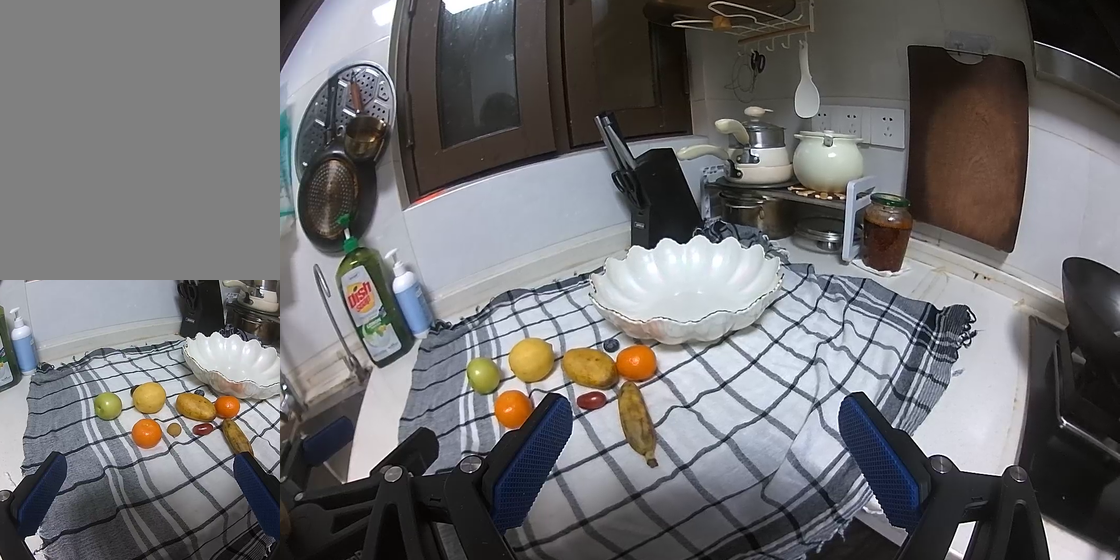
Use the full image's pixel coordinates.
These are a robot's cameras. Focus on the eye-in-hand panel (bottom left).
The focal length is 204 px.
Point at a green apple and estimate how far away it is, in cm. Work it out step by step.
Location: (108, 405)
Opposite edges: (107, 391), (109, 420)
Apparent size = √((109 - 107)² + (420 - 391)²) = 29 px
Actual size ≈ 4.9 cm
Depth = focal length · actual size / apparent size = 204 · 4.9 / 29 = 34.5 cm
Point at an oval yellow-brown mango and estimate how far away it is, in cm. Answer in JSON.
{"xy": [195, 406], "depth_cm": 34.2}
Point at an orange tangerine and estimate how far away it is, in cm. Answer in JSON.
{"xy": [227, 406], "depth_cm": 34.2}
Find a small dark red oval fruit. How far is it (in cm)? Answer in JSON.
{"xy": [203, 429], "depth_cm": 32.2}
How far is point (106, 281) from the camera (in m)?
0.533
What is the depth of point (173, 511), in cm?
22.0
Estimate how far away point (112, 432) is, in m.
0.331
